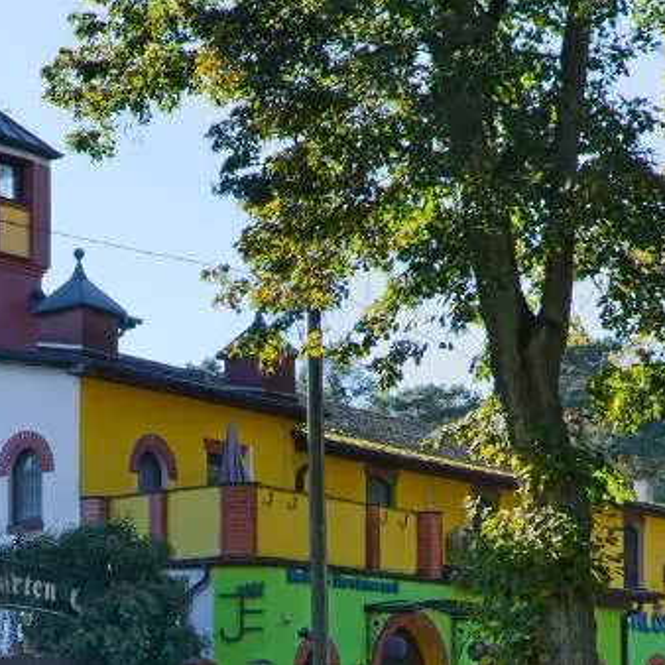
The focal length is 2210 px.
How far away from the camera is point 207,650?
32605 millimetres

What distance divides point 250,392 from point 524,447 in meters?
19.1

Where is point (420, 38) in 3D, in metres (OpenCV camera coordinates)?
(0.80, -2.68, 20.10)

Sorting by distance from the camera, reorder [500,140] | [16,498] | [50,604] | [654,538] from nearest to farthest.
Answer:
[500,140]
[50,604]
[16,498]
[654,538]

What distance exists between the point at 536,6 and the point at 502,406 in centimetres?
390

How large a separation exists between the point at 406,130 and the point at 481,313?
244 cm

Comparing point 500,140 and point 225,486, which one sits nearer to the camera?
point 500,140

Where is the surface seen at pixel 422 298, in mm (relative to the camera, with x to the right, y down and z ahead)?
(886, -341, 21866)

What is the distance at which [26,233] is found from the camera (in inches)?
1519

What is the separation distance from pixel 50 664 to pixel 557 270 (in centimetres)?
1127

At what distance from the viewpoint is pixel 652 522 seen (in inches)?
1968

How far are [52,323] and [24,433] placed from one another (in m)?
2.71

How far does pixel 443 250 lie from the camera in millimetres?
20483

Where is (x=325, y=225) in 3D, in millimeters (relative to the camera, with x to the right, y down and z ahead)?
(-66, -1030, 21171)

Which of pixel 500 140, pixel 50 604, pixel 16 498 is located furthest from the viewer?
pixel 16 498

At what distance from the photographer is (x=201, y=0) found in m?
22.5

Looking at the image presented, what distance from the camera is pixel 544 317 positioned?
21208mm

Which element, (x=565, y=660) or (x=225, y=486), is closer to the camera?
(x=565, y=660)

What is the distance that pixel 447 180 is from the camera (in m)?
19.8

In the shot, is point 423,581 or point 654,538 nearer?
point 423,581

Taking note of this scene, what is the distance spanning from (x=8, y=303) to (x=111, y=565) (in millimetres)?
8400

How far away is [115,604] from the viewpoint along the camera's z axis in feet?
98.9

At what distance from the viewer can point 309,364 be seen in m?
24.0
